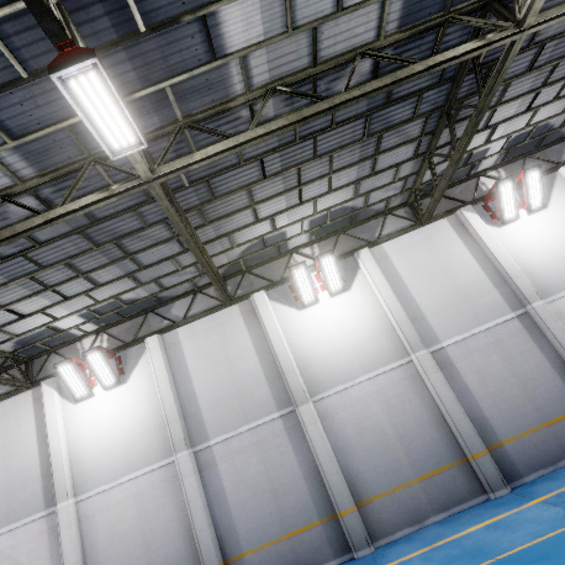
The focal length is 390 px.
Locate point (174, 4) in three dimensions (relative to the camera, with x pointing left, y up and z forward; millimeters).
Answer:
(1631, 4189, 5566)

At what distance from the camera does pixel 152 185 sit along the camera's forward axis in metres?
7.09

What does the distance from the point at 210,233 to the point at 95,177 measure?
13.6ft

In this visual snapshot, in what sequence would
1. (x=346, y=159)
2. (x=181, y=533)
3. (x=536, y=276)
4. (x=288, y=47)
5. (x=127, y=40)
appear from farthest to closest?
(x=536, y=276) > (x=181, y=533) > (x=346, y=159) > (x=288, y=47) > (x=127, y=40)

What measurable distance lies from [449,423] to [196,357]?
8.03 meters

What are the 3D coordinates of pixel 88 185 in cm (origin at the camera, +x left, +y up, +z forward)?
(414, 207, 797)

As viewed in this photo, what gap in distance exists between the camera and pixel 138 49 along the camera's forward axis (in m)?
5.93

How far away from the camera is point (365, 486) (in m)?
11.9

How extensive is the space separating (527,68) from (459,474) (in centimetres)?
1120

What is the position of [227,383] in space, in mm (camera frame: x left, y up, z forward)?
(1859, -3267, 13128)

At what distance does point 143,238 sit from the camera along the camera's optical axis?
10.4 metres

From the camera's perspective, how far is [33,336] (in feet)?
41.8

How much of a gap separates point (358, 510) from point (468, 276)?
804cm

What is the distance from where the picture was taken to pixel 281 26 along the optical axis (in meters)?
6.62

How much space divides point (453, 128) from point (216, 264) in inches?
322

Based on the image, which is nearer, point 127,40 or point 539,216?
point 127,40

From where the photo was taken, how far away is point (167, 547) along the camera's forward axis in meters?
11.6

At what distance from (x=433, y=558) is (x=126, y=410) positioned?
371 inches

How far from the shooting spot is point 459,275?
13861 mm

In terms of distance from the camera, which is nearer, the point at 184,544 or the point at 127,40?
the point at 127,40

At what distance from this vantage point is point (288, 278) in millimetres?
14268

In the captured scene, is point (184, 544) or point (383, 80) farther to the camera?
point (184, 544)

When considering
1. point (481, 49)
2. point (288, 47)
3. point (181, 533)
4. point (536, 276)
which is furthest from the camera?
point (536, 276)
